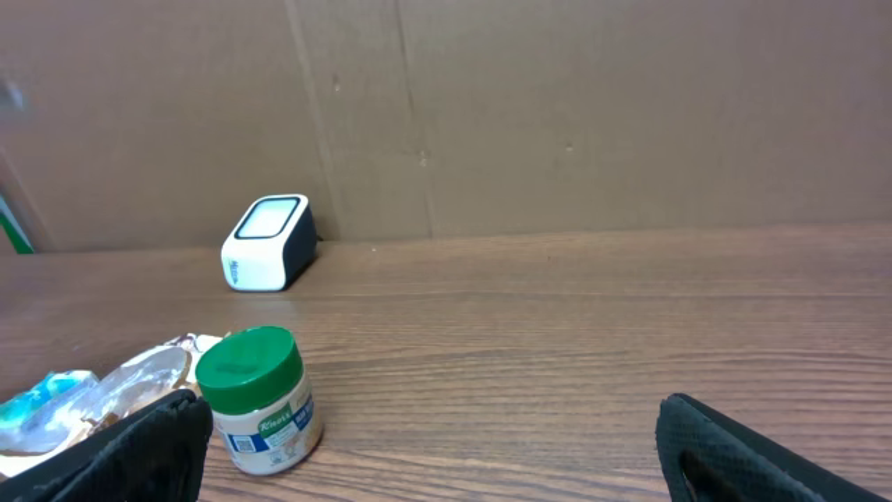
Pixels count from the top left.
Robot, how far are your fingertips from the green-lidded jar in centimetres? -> Roughly 23.6 centimetres.
